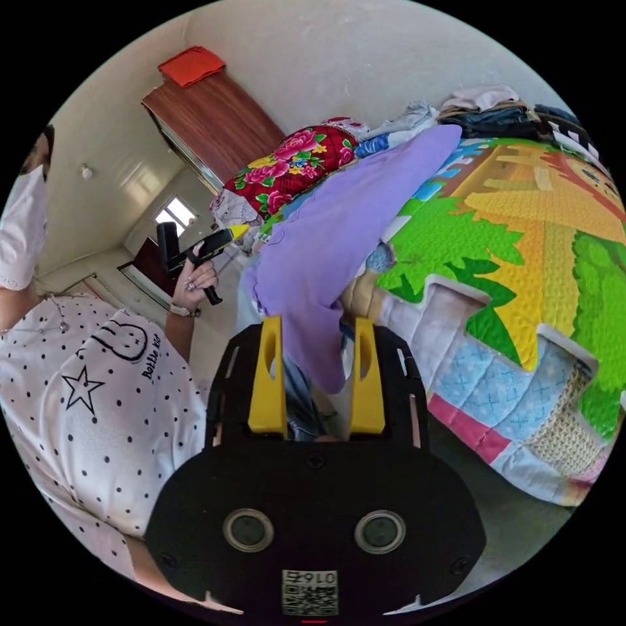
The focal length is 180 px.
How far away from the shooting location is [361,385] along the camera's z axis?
0.239ft

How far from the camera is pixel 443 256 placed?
0.13m

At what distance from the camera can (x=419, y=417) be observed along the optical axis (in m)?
0.06

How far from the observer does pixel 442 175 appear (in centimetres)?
19.9

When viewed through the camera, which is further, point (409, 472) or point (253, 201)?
point (253, 201)

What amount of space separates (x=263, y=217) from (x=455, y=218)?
820mm

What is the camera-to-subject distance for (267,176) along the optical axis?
812mm

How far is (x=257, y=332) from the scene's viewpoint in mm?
98

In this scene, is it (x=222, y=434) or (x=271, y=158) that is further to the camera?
(x=271, y=158)

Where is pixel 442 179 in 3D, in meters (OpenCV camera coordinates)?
(0.191, -0.198, 0.193)

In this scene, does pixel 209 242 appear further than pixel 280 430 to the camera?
Yes

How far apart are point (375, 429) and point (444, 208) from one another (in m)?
0.23

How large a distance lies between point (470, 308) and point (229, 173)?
1.89m

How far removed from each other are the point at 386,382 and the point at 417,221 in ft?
0.61

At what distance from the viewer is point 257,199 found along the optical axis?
758mm

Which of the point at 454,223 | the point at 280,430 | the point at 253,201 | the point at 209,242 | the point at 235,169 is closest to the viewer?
the point at 280,430

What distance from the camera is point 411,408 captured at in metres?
0.06

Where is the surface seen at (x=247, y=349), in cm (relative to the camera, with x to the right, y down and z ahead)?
(-3.3, 1.8, 8.8)

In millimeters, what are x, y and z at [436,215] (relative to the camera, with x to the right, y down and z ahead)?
(135, -107, 161)

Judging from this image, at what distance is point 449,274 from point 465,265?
0.02 m

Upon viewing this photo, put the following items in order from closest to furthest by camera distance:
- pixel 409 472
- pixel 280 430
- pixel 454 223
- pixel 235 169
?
pixel 409 472, pixel 280 430, pixel 454 223, pixel 235 169

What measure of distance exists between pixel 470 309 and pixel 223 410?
0.15 meters

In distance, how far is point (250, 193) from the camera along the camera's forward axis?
786 millimetres
